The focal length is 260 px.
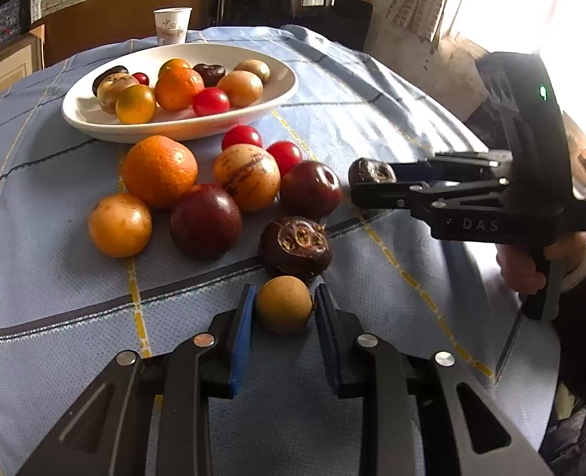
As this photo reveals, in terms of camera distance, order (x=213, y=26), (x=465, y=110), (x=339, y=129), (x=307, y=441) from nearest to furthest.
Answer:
1. (x=307, y=441)
2. (x=339, y=129)
3. (x=213, y=26)
4. (x=465, y=110)

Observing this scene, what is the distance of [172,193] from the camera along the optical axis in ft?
0.427

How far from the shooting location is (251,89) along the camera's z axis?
0.215m

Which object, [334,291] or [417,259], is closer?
[334,291]

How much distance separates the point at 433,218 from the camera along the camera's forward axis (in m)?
0.119

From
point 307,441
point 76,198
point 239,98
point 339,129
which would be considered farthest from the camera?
point 339,129

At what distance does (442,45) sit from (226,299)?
1.667 meters

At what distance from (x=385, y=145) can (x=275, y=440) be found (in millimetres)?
282

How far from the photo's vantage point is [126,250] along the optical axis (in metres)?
0.118

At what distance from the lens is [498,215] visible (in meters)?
0.097

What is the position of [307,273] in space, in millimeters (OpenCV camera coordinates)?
(8, 18, 133)

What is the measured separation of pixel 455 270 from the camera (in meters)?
0.169

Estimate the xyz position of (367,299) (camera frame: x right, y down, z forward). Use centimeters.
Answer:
(4.4, 3.6, 14.5)

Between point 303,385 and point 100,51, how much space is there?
25.48 inches

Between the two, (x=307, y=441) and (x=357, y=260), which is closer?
(x=307, y=441)

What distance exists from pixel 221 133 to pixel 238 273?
0.115 metres

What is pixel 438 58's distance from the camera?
103.8cm

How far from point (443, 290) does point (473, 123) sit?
128.9 cm

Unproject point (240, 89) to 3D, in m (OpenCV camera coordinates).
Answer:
(-0.048, -0.138, 0.209)

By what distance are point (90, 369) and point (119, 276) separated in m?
0.056

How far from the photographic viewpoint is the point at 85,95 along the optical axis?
0.587ft

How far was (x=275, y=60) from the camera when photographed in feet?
0.885

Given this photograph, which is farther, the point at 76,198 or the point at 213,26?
the point at 213,26
